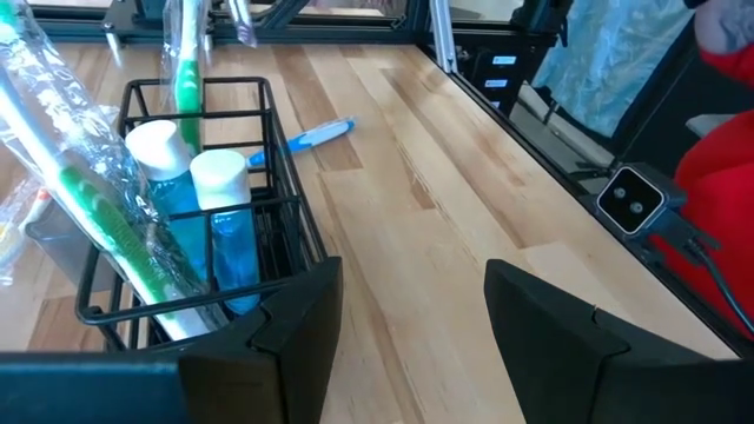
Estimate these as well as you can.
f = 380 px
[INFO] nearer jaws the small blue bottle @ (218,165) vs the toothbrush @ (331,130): small blue bottle
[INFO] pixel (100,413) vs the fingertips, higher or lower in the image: lower
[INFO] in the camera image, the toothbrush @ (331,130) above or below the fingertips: above
